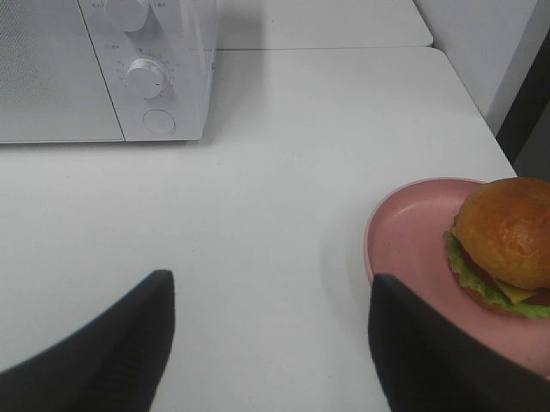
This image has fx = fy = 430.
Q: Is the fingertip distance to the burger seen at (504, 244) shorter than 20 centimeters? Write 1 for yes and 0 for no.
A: 0
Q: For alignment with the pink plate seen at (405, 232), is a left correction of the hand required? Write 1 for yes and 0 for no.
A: 0
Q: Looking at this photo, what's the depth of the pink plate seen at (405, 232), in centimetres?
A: Maybe 43.6 centimeters.
